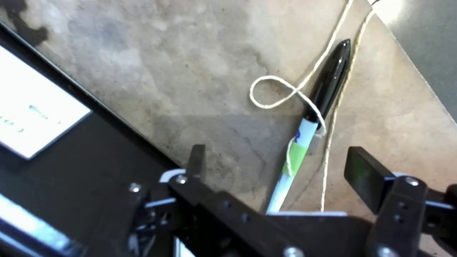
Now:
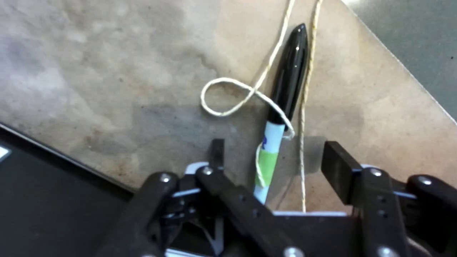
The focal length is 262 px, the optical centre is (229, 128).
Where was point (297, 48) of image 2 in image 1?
[340, 59]
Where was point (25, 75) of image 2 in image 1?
[111, 51]
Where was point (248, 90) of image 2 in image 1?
[291, 90]
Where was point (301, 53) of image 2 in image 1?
[342, 64]
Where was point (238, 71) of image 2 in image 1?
[285, 72]
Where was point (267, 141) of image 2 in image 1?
[300, 135]
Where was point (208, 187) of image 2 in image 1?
on the gripper
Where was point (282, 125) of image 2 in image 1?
[316, 124]
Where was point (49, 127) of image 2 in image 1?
[120, 96]
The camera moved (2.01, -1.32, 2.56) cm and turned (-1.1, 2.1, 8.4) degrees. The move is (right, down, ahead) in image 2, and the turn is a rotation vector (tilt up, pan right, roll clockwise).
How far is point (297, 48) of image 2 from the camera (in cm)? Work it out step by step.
Match in image 1: (340, 59)
Lens distortion: small
Corrected for the turn = (340, 59) rotated by (1.1, -2.1, -8.4) degrees = (318, 40)
Shift in x = 318 − 297 = 21 px
Pixels from centre = 318 − 229 = 89 px
Depth = (focal length × move right − pixels from centre × move ahead) / shift = (262 × 2.01 − 89 × 2.56) / 21 = (526.62 − 227.84) / 21 = 298.78 / 21 = 14.2 cm
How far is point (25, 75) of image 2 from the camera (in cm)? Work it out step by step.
Match in image 1: (111, 51)
Lens distortion: small
Corrected for the turn = (111, 51) rotated by (1.1, -2.1, -8.4) degrees = (88, 63)
Shift in x = 88 − 25 = 63 px
Pixels from centre = 88 − 229 = -141 px
Depth = (focal length × move right − pixels from centre × move ahead) / shift = (262 × 2.01 − (-141) × 2.56) / 63 = (526.62 − (-360.96)) / 63 = 887.58 / 63 = 14.1 cm
